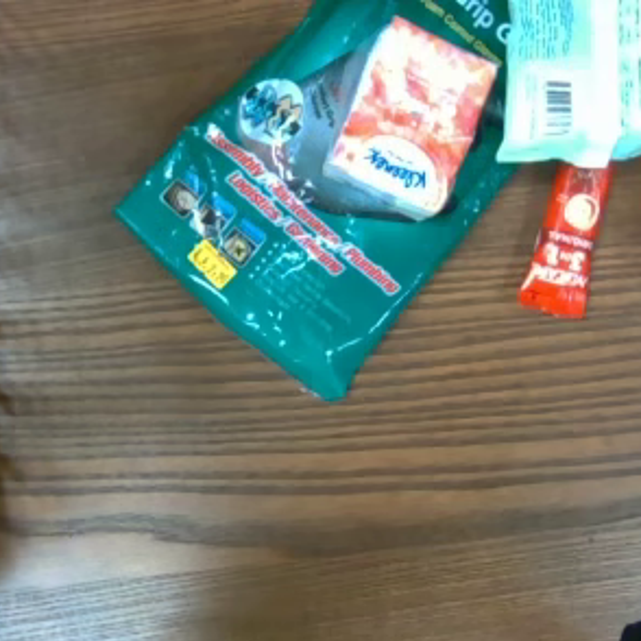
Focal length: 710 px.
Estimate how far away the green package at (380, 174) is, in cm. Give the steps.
Actual span ≈ 12.6 cm
Edge pixels: (246, 73), (462, 236)
Span in pixels = √((462 − 246)² + (236 − 73)²) = 271 px
Distance = focal length × actual span ÷ span in pixels = 710 × 12.6 ÷ 271 = 33.0 cm
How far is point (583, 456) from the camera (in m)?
0.37
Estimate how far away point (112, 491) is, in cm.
36.7
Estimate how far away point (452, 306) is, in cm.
35.8
